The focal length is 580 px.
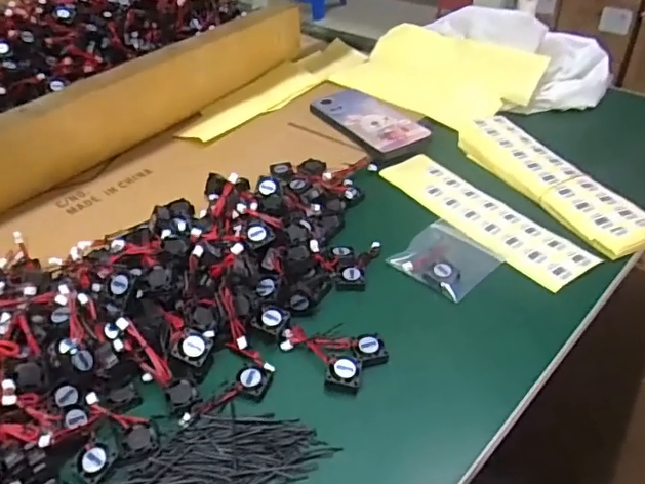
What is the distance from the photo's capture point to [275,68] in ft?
2.720

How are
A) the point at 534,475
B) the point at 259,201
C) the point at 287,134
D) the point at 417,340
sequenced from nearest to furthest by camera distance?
the point at 417,340 < the point at 259,201 < the point at 287,134 < the point at 534,475

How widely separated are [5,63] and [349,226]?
529 millimetres

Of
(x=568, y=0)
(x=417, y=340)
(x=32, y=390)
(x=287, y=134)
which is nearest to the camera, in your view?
(x=32, y=390)

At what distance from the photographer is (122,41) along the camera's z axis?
883 millimetres

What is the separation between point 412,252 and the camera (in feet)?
1.796

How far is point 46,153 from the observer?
62.2 cm

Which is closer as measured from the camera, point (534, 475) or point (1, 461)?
point (1, 461)

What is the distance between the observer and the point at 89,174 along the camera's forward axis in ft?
2.172

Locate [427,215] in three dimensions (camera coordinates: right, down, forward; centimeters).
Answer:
(10.5, -2.6, 59.8)

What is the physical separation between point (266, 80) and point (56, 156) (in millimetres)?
312

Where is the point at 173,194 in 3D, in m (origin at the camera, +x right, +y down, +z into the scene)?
(-0.163, -0.052, 0.624)

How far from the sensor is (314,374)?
17.74 inches

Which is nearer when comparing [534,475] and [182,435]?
[182,435]

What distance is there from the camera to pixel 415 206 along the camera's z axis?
611 mm

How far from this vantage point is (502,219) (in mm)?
575

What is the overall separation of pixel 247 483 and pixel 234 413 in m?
0.057

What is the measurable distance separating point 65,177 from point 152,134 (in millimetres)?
120

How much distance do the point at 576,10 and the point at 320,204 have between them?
1623 millimetres

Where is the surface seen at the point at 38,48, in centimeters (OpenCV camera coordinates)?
(-39.7, -27.0, 78.8)

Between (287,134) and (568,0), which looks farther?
(568,0)

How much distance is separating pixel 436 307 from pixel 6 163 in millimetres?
462

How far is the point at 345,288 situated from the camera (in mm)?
521
